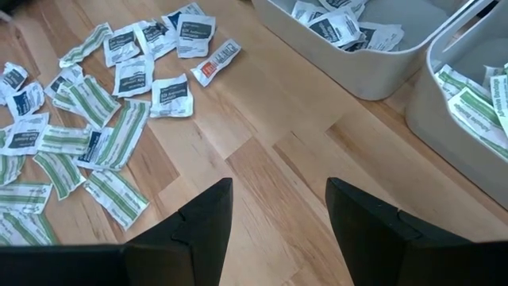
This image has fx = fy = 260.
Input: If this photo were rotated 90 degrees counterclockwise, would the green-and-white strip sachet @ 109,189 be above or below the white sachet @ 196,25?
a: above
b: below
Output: b: below
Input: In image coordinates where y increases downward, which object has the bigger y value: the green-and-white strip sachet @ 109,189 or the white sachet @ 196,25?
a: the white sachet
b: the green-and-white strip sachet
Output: b: the green-and-white strip sachet
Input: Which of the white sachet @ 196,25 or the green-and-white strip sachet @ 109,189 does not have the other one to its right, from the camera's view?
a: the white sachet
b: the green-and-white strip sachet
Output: a: the white sachet
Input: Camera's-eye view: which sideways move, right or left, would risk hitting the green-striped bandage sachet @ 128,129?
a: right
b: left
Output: b: left
